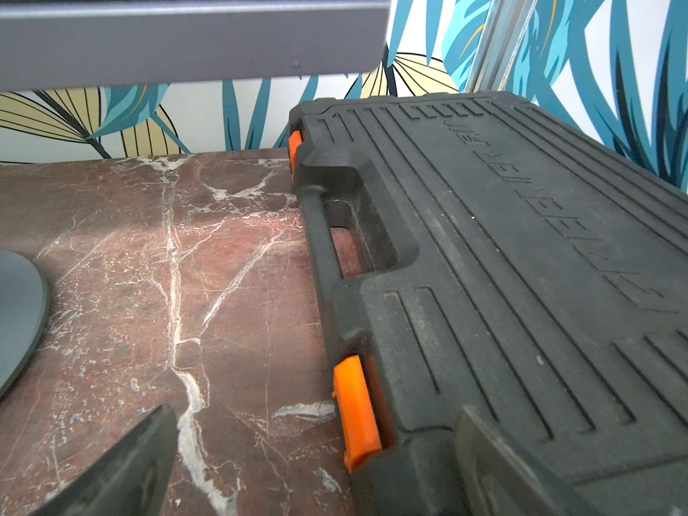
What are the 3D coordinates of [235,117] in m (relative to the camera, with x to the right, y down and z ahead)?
(-0.153, -0.184, 0.390)

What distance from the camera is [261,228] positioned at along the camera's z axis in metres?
0.28

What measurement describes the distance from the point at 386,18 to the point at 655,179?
0.28 m

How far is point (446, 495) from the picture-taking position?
96 millimetres

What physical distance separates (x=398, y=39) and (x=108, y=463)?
0.46 metres

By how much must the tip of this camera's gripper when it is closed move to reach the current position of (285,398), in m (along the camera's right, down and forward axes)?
(-0.029, 0.035, 0.089)

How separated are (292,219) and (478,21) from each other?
0.34m

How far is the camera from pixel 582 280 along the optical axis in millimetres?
167

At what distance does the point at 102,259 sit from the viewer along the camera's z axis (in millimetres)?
242

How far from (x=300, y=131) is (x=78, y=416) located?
26.6 cm

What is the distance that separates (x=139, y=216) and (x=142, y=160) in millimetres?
118

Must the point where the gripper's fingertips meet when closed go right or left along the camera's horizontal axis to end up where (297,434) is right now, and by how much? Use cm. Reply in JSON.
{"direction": "left", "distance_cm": 1.9}

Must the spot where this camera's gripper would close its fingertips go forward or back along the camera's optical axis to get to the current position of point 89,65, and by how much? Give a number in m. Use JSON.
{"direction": "back", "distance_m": 0.030}

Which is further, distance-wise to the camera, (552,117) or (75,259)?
(552,117)

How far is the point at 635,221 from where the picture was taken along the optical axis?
20.6 cm

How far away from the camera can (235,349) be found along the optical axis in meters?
0.20

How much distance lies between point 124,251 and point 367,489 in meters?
0.27

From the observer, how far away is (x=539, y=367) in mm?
130

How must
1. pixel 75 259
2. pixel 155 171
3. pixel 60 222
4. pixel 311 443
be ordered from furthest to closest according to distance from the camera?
pixel 155 171 > pixel 60 222 > pixel 75 259 > pixel 311 443

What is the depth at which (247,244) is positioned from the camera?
26.9 cm

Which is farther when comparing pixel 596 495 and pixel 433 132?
pixel 433 132

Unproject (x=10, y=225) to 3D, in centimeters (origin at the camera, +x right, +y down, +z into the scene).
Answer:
(-33.9, -3.1, 25.9)

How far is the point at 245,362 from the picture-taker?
196mm

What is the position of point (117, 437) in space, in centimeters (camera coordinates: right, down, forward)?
(-13.4, 9.9, 15.9)

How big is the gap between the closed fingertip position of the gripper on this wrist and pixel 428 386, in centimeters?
4.8

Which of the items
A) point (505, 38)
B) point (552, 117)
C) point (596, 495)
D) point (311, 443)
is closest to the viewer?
point (596, 495)
